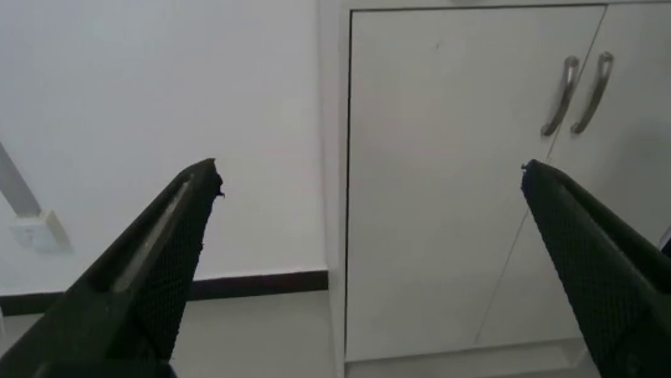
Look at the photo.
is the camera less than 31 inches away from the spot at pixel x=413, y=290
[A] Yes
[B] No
[A]
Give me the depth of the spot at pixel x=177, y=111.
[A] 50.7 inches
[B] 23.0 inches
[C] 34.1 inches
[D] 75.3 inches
[B]
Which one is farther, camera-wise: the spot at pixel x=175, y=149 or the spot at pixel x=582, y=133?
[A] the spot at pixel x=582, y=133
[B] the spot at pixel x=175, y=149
[B]
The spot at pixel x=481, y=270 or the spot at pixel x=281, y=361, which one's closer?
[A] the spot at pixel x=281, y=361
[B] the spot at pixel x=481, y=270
[B]
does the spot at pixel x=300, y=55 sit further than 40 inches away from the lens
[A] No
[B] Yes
[A]
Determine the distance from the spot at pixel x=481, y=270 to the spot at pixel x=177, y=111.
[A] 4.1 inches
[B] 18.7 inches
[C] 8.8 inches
[B]
